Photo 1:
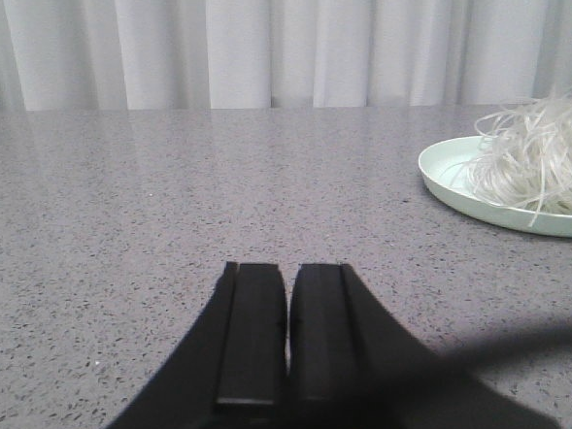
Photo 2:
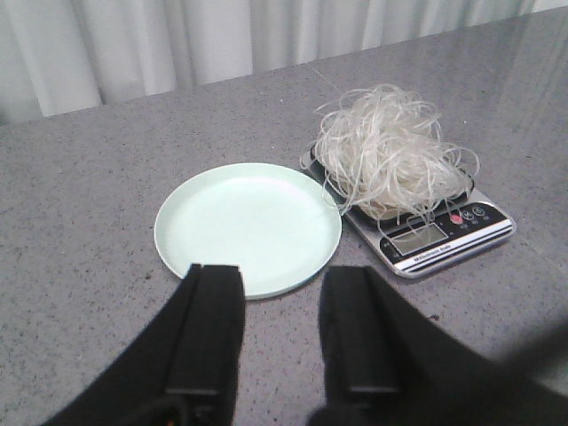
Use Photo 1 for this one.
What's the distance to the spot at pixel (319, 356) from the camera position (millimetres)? 84 mm
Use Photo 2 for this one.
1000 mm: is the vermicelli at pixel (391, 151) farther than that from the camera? no
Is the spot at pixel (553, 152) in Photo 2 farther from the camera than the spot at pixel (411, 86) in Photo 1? no
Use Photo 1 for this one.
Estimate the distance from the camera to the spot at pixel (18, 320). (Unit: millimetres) 258 mm
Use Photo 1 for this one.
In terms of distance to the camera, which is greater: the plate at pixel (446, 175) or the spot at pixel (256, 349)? the plate at pixel (446, 175)
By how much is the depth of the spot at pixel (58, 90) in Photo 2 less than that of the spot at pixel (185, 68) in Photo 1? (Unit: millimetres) 106 mm
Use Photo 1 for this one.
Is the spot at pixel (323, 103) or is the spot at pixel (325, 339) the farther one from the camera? the spot at pixel (323, 103)
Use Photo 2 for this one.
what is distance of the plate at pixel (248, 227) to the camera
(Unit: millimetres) 448 mm
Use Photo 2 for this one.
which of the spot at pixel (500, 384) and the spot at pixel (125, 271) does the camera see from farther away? the spot at pixel (125, 271)
